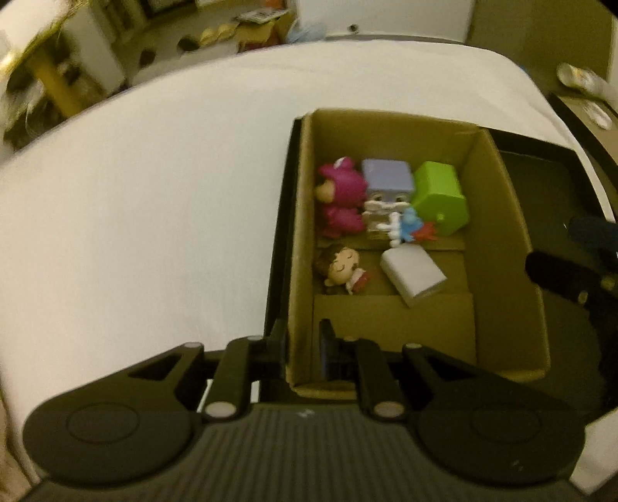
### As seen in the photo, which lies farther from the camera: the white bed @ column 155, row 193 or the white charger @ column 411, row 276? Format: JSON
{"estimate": "white bed"}

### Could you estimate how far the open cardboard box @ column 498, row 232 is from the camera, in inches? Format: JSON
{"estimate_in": 6.6}

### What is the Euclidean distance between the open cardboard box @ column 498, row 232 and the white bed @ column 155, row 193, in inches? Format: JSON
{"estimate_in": 13.2}

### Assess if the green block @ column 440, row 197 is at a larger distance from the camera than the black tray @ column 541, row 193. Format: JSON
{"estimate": false}

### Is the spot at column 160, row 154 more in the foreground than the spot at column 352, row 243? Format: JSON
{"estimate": false}

